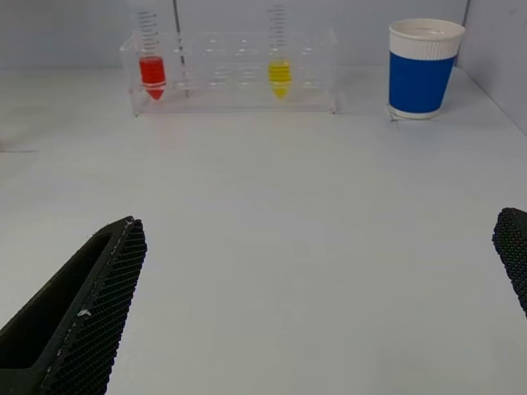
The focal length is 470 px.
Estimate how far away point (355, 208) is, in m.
0.378
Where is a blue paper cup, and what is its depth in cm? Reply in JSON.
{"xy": [424, 38], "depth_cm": 45.4}
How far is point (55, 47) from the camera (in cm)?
65.9
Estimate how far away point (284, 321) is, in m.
0.282
